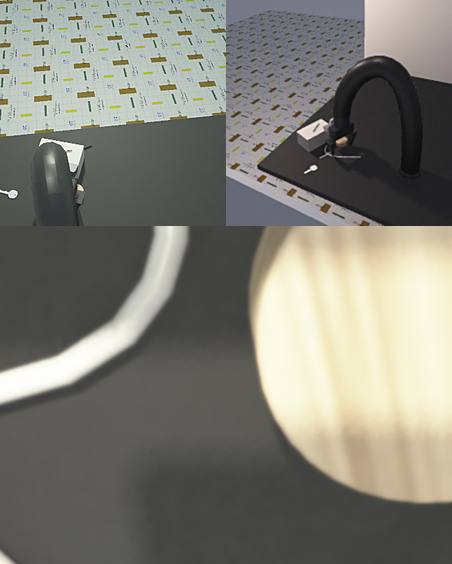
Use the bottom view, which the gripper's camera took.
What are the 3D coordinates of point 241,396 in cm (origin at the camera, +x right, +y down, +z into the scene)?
(0.3, 0.0, 9.3)

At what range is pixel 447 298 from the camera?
0.065 meters

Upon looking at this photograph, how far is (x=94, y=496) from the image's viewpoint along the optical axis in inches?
4.01

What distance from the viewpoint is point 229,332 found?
8.8cm

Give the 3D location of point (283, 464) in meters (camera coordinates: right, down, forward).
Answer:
(0.011, 0.013, 0.099)

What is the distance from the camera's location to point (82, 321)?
8.6cm

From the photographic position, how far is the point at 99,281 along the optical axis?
3.29 inches

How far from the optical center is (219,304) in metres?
0.085

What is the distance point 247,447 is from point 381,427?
0.102ft

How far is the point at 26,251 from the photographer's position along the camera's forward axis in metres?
0.081

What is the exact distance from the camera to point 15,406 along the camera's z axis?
0.306 feet

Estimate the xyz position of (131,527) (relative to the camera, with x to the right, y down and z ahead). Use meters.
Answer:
(-0.019, 0.027, 0.105)

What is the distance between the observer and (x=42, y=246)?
3.19 inches
